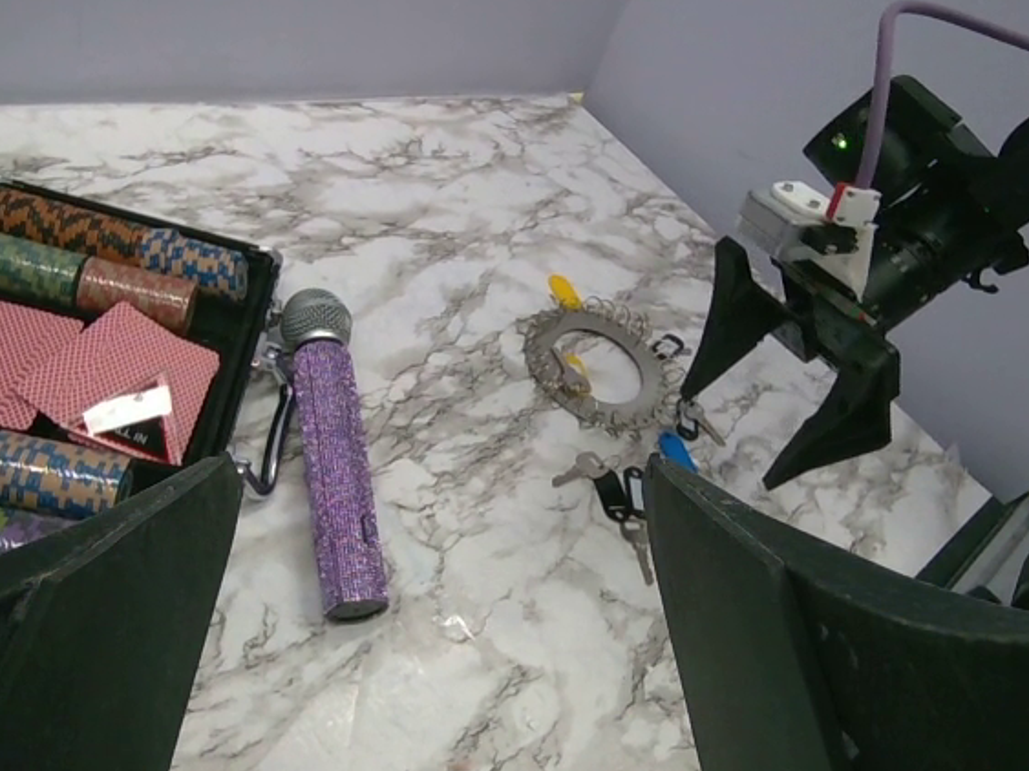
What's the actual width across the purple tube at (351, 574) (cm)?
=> Measured across, the purple tube at (351, 574) comes to 3.7cm.
